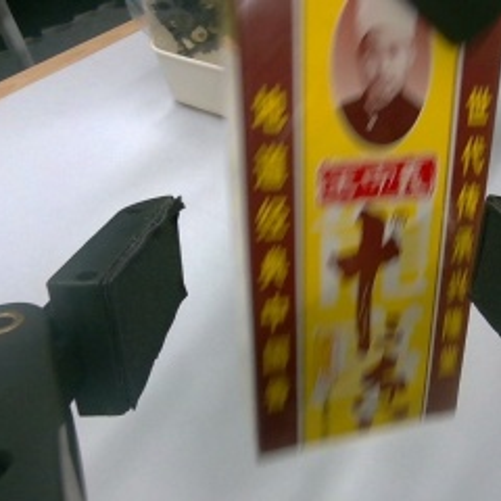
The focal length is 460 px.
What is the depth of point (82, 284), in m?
0.07
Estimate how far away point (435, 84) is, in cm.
9.5
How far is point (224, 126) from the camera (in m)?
0.36
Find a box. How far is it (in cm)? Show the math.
Pixel: (364, 115)
Edge pixels: (245, 226), (479, 226)
Size in pixels = 479 - 245 = 234 px
Actual size ≈ 5.0 cm
Depth = focal length × actual size / size in pixels = 460 × 5.0 / 234 = 9.8 cm
